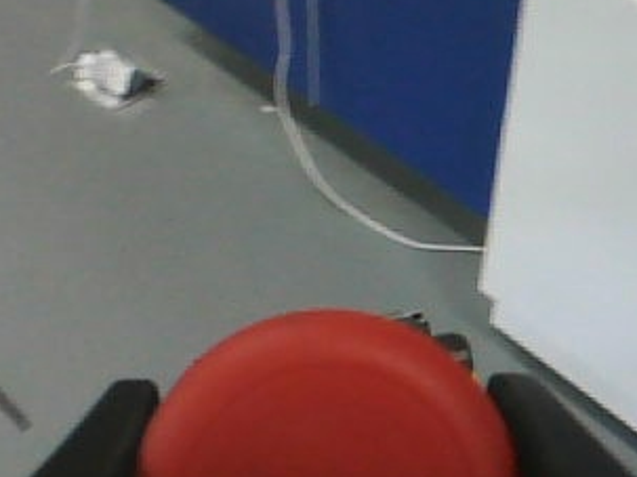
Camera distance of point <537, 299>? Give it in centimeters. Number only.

119.7

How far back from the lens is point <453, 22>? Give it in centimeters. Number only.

113.2

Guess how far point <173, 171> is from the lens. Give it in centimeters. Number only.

154.0

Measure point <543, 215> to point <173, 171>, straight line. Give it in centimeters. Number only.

63.3

